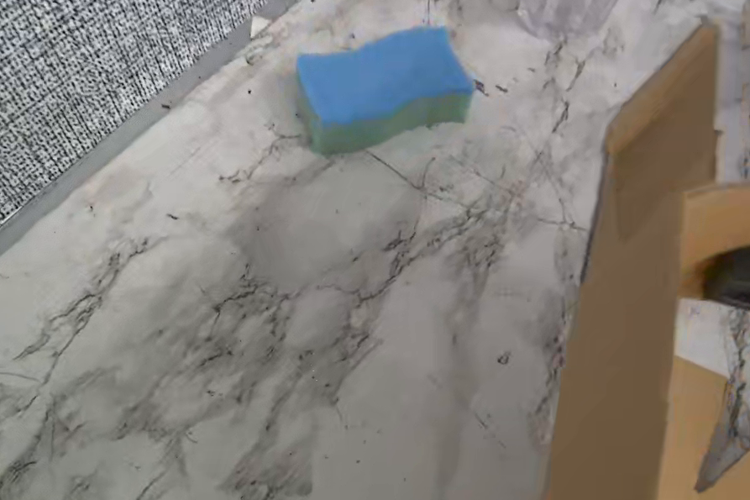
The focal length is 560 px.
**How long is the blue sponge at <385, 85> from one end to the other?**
11.4 cm

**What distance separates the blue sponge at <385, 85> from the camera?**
37.3 cm

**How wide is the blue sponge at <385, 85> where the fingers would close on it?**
6.2 cm

